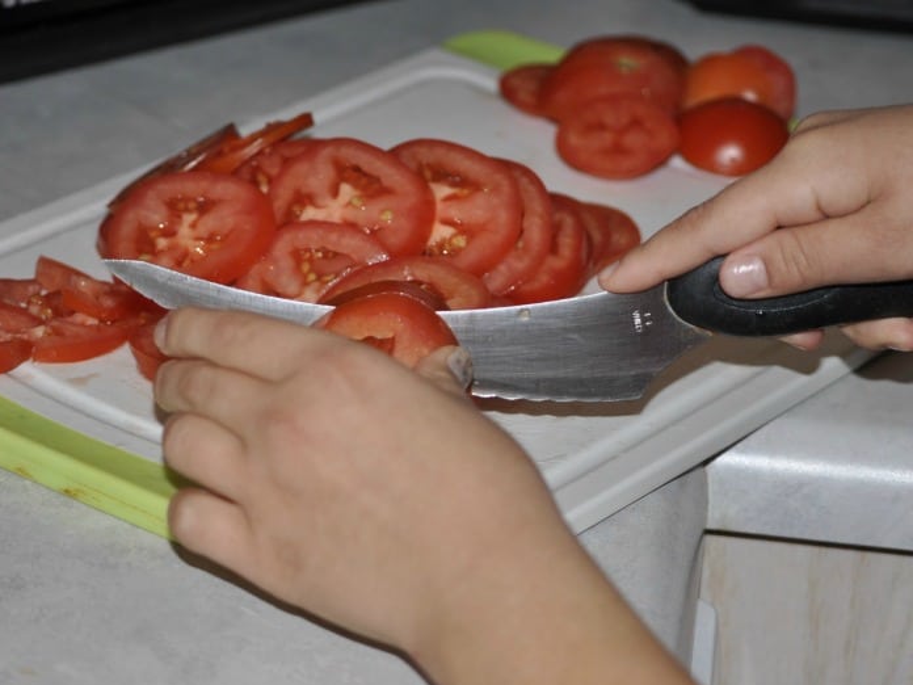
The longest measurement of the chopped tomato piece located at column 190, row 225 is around 6.2 cm.
